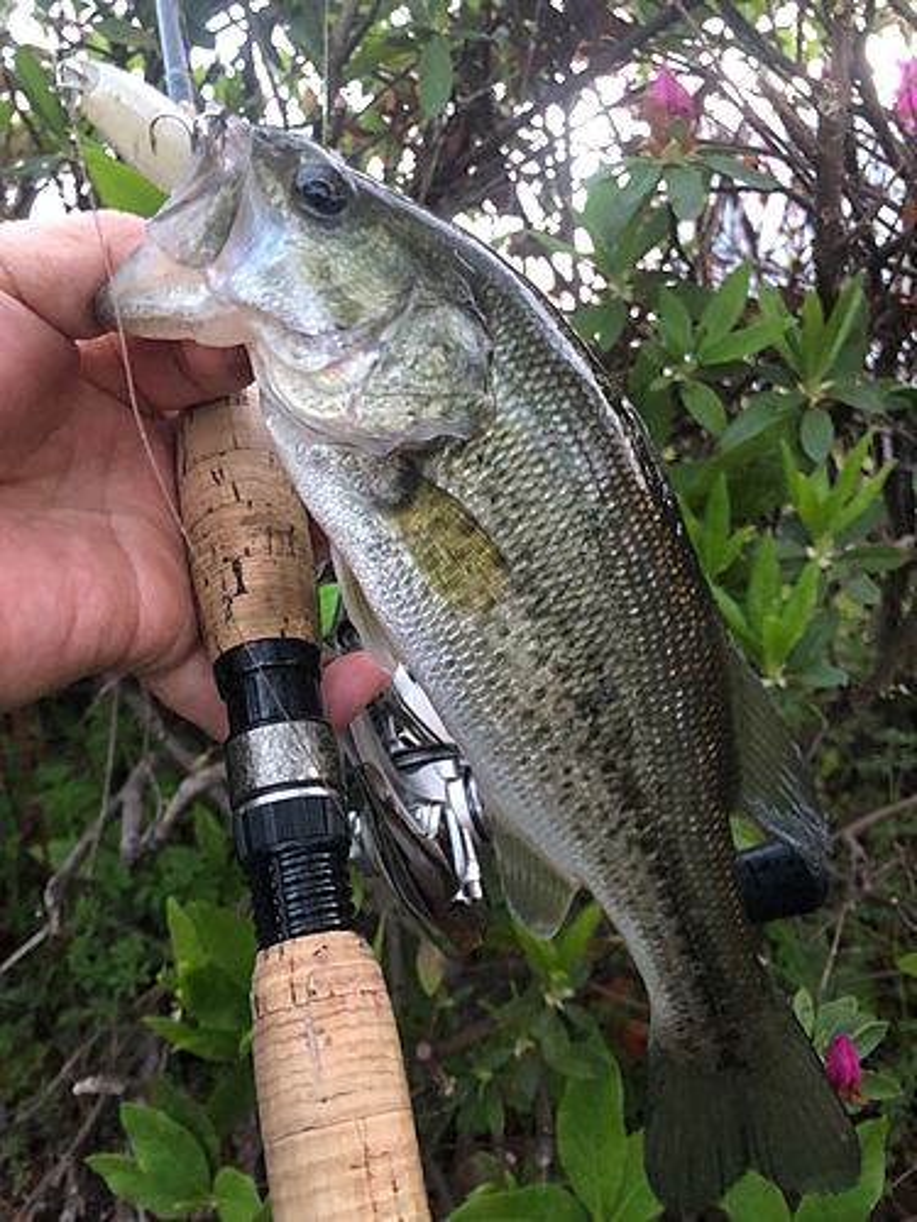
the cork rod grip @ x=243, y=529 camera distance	236 mm
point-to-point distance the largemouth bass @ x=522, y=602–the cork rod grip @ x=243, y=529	62 mm
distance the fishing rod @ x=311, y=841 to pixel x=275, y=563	62 mm
